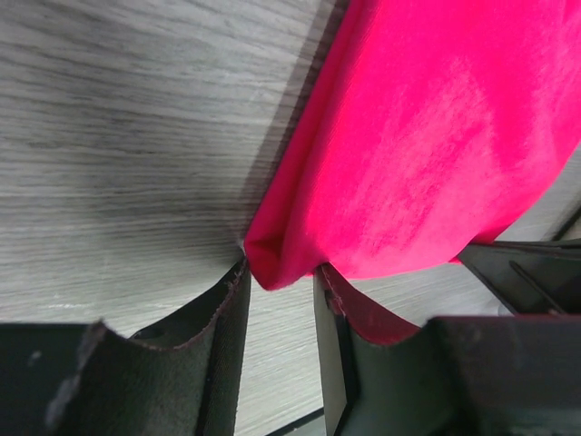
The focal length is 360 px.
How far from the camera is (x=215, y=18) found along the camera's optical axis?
0.289 ft

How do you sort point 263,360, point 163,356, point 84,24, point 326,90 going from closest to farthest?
point 163,356 → point 84,24 → point 326,90 → point 263,360

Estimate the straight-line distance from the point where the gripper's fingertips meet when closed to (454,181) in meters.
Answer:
0.098

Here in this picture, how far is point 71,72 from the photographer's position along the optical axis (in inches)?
3.08

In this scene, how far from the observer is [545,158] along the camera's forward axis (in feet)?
0.678

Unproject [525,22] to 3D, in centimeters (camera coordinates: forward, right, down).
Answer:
(13.9, 9.3, -7.8)

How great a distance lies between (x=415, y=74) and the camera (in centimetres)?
12.5

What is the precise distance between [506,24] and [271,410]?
270mm

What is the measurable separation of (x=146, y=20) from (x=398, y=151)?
10.1cm

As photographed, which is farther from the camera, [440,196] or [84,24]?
[440,196]

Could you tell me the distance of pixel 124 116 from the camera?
0.295 feet

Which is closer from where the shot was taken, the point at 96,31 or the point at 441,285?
the point at 96,31

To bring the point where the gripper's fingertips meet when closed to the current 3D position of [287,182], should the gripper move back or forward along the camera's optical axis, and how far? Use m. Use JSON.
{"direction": "back", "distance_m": 0.022}

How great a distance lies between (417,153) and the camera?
15.2cm

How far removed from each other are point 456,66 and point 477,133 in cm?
4.5

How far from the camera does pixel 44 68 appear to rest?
0.075 m

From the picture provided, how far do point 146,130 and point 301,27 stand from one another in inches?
2.07

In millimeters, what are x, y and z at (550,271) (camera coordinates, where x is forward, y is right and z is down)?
(234, 172, 34)

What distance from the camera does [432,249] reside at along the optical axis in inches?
8.35

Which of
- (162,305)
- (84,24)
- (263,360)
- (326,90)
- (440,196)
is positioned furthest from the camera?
(263,360)

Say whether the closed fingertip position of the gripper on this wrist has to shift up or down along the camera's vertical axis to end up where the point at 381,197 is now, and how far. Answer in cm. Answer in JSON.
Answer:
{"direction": "up", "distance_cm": 2.8}

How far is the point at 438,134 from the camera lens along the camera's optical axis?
0.500ft

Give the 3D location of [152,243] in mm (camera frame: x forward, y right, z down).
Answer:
(117, -46, 8)

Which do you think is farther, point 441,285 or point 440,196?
point 441,285

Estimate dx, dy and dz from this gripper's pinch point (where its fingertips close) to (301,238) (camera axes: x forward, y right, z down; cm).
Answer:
(-1.4, 0.7, -1.1)

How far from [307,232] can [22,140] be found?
90 millimetres

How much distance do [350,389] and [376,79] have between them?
3.72 inches
